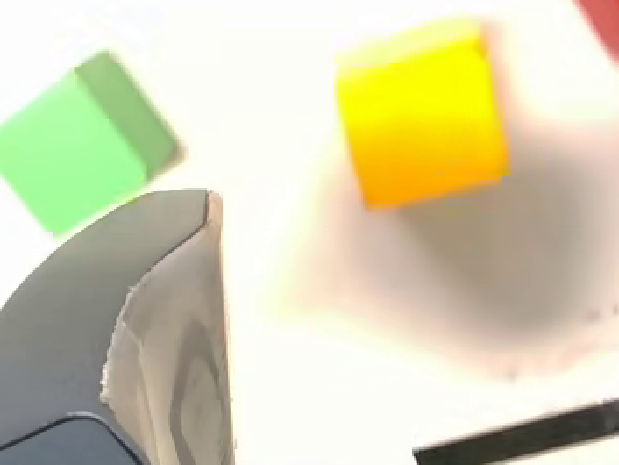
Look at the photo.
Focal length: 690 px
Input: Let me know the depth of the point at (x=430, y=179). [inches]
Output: Estimated at 7.8 in.
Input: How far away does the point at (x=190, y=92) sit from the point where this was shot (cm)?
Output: The point at (x=190, y=92) sits about 22.9 cm away.
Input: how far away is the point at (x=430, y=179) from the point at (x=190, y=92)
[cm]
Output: About 8.6 cm apart.
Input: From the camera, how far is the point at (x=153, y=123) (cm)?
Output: The depth is 22.3 cm.
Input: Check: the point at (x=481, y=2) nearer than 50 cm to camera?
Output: Yes.
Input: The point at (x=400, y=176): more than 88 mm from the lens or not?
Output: Yes.
